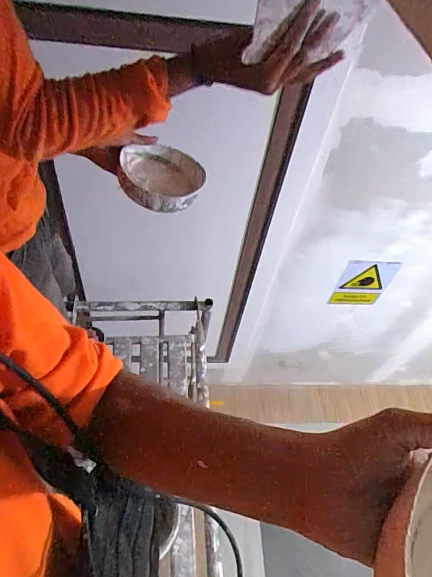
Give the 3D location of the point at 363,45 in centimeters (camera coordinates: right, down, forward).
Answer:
(40.7, -67.0, 112.8)

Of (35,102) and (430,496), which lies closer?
(430,496)

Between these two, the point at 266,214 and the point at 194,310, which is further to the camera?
the point at 266,214

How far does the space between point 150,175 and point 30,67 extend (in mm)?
375

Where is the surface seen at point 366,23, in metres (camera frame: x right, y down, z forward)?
(0.374, -0.655, 1.012)

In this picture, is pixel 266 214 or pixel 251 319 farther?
pixel 251 319

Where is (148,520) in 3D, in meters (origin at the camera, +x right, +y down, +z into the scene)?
(-0.057, 0.195, 0.343)

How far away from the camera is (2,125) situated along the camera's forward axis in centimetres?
47.9

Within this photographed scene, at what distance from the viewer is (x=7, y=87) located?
454 mm

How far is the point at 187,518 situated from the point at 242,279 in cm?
135.8

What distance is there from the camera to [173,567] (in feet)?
3.666

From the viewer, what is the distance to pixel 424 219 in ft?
5.999

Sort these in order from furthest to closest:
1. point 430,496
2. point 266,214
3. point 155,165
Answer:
1. point 266,214
2. point 155,165
3. point 430,496

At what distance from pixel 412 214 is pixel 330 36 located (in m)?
1.553

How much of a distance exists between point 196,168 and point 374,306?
77.17 inches

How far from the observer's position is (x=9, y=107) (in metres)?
0.466

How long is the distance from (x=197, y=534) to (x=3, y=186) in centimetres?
104.3

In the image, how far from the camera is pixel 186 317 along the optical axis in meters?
1.636

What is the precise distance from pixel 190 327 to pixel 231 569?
0.825m

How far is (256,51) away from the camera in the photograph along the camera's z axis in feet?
1.457

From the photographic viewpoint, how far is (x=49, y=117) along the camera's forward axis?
478 millimetres

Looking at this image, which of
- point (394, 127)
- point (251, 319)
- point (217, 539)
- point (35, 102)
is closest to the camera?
point (35, 102)

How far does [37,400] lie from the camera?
0.316 meters
